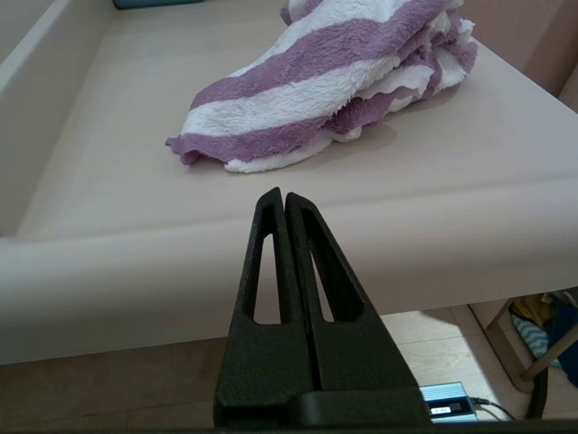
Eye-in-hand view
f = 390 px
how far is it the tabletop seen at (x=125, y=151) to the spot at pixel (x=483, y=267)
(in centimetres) 23.1 centimetres
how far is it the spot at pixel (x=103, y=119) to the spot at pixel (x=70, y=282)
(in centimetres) 14.8 centimetres
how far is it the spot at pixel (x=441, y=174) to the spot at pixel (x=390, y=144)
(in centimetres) 3.8 centimetres
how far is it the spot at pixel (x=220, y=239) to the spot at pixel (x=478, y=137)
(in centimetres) 17.9 centimetres
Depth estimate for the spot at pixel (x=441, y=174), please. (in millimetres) 232 millimetres
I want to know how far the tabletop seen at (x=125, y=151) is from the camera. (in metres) 0.254 metres
